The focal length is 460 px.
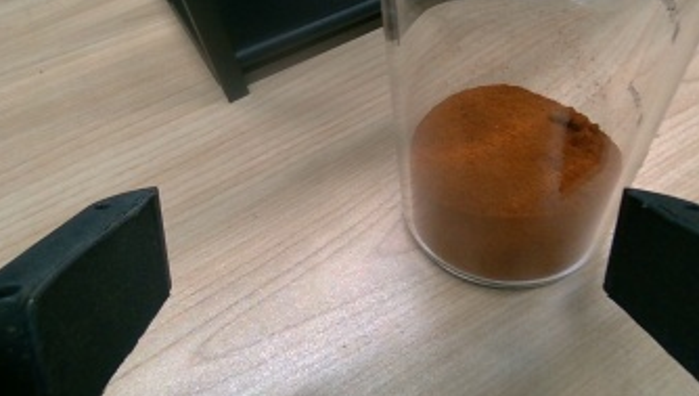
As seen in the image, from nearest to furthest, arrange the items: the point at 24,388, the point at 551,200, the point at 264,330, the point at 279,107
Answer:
1. the point at 24,388
2. the point at 551,200
3. the point at 264,330
4. the point at 279,107

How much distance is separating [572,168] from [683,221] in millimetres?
24

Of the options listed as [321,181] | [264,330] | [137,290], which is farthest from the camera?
[321,181]

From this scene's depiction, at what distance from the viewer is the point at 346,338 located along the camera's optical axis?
0.420ft

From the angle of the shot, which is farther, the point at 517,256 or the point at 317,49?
the point at 317,49

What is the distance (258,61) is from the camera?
0.713 feet

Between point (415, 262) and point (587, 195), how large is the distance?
0.201ft

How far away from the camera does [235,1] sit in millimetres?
254

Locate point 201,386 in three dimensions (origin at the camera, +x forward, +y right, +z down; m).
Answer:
(0.124, -0.040, 0.051)

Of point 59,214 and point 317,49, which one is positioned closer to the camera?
point 59,214

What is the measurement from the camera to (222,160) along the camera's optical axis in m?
0.182

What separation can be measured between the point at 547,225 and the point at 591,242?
0.027 m

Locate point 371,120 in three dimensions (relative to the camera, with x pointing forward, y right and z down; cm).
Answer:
(18.7, 0.9, -3.2)

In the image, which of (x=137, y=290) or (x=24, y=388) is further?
(x=137, y=290)

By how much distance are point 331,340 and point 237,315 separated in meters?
0.030

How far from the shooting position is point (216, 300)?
0.141 m

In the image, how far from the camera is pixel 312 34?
224 mm

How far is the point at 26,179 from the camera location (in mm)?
192

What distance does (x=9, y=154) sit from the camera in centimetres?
20.5

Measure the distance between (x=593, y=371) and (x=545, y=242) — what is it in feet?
0.111

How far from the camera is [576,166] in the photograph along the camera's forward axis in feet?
0.320

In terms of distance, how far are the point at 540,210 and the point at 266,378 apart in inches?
3.24

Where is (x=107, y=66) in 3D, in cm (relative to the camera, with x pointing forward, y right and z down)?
(24.7, -13.5, -7.4)
